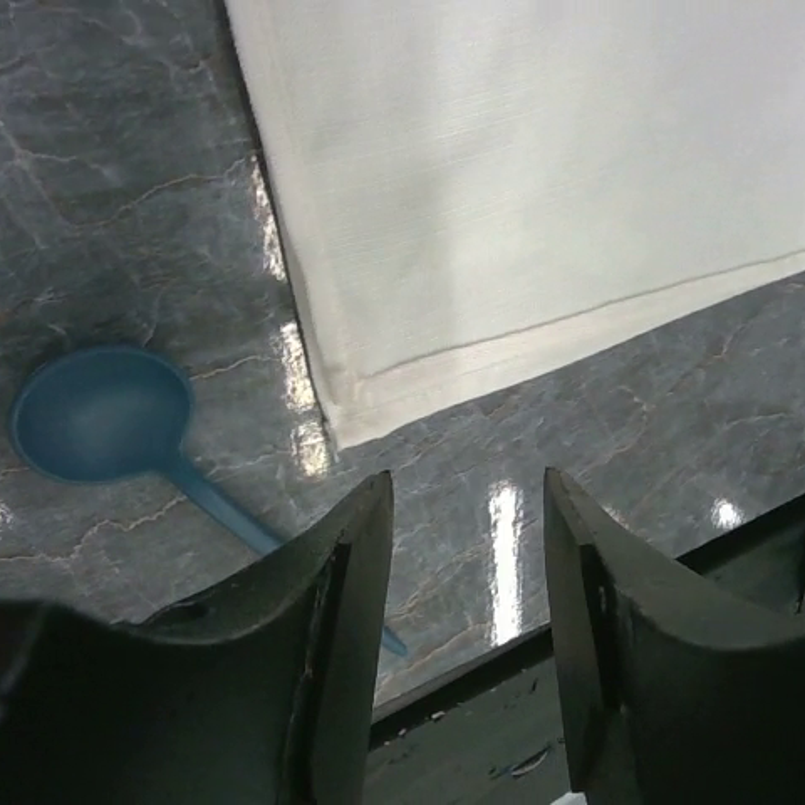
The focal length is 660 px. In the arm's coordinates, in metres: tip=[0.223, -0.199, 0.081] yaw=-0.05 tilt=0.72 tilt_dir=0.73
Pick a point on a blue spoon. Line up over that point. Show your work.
Blue spoon: pixel (101, 415)
Spot straight below the gripper: (343, 386)
Offset right in the picture ≈ -0.068 m
Offset up in the picture ≈ 0.011 m, ignoring height (the point only appears below the landing spot because of the viewpoint)
Picture right, in the arm's axes = (cos(yaw), sin(yaw)) = (cos(-0.05), sin(-0.05)) = (0.999, -0.050)
Picture up, in the arm's axes = (-sin(yaw), cos(yaw)) = (0.050, 0.999)
Move = offset right × picture right + offset up × picture up = -0.068 × (0.999, -0.050) + 0.011 × (0.050, 0.999) = (-0.067, 0.014) m
New position = tip + move = (0.223, -0.199) + (-0.067, 0.014) = (0.156, -0.185) m
Distance to move = √((-0.067)² + 0.014²) = 0.068 m
Lined up already (within 0.02 m)? 0.068 ≥ 0.02, so no
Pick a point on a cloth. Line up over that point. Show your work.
Cloth: pixel (519, 183)
Spot straight below the gripper: (343, 386)
Offset right in the picture ≈ 0.065 m
Offset up in the picture ≈ 0.058 m
Picture right, in the arm's axes = (cos(yaw), sin(yaw)) = (cos(-0.05), sin(-0.05)) = (0.999, -0.050)
Picture up, in the arm's axes = (-sin(yaw), cos(yaw)) = (0.050, 0.999)
Move = offset right × picture right + offset up × picture up = 0.065 × (0.999, -0.050) + 0.058 × (0.050, 0.999) = (0.068, 0.055) m
New position = tip + move = (0.223, -0.199) + (0.068, 0.055) = (0.291, -0.144) m
Distance to move = √(0.068² + 0.055²) = 0.087 m
Lined up already (within 0.02 m)? 0.087 ≥ 0.02, so no
